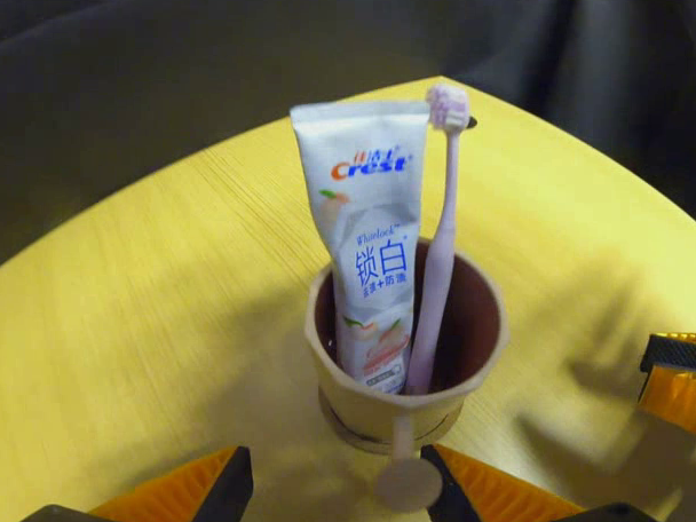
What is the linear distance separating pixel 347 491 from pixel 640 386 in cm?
21.8

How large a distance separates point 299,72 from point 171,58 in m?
0.142

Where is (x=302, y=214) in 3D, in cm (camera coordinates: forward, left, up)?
(28.3, 3.5, 4.1)

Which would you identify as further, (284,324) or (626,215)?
(626,215)

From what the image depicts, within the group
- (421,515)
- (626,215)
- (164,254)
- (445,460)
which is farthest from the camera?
(626,215)

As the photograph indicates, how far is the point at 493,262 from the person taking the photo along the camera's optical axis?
0.251 metres

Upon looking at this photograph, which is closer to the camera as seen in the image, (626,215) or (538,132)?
(626,215)

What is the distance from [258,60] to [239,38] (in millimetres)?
36

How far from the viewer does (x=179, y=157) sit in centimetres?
33.8

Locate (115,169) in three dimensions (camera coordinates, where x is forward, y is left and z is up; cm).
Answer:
(29.2, 22.1, 10.5)

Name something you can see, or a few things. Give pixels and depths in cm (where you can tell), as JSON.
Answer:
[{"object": "round coaster", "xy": [341, 432]}, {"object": "yellow wood-grain worktop", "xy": [84, 330], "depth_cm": 21.1}, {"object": "toothpaste", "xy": [370, 229]}, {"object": "toothbrush", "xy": [442, 239]}, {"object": "cup", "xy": [395, 405]}]

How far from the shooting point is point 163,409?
6.96 inches

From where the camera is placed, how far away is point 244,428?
175mm

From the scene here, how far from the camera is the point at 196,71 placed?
271mm

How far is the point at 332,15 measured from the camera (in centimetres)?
30.2

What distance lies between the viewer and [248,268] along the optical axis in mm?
247

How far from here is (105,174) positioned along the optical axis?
0.288 metres

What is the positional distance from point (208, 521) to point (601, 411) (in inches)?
8.99
